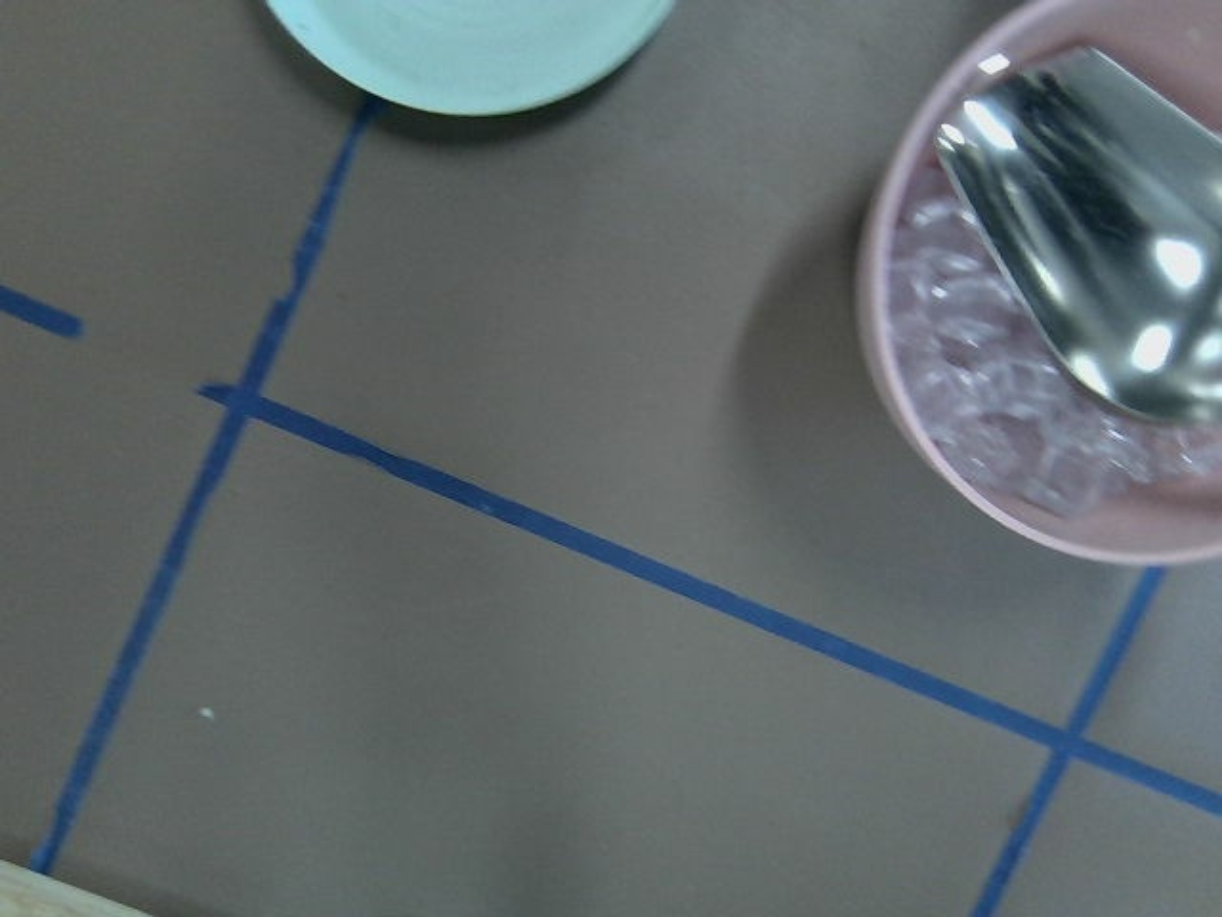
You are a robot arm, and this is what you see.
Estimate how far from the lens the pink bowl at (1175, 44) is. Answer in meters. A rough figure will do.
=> 0.33
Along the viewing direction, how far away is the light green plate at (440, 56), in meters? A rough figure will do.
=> 0.36
